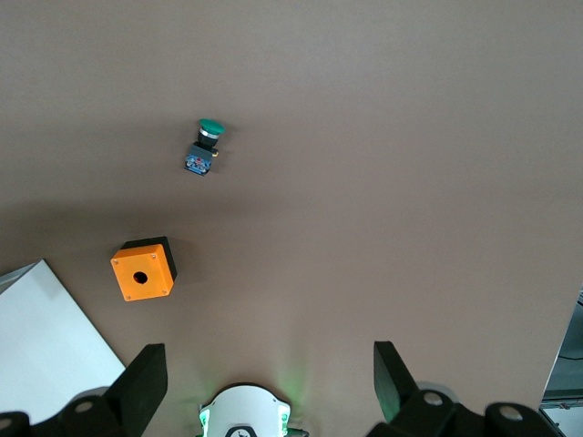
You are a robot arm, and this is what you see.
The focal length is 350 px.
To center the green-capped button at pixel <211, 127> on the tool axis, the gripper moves 0.105 meters to the left and 0.154 meters up.
